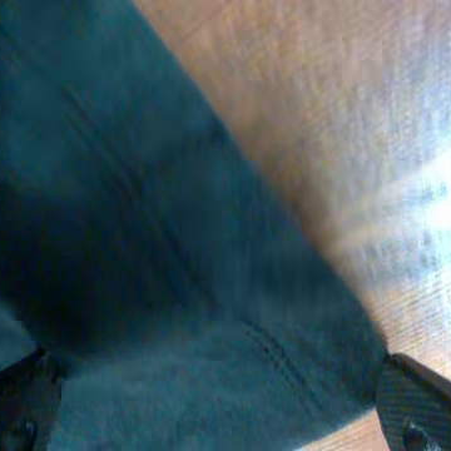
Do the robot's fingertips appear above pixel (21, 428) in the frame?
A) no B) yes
B
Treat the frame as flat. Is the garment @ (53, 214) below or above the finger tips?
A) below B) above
B
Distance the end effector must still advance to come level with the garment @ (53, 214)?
1.4 cm.
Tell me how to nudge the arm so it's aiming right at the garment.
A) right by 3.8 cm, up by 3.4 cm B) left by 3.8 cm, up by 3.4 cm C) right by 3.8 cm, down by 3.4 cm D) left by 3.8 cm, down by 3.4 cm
B
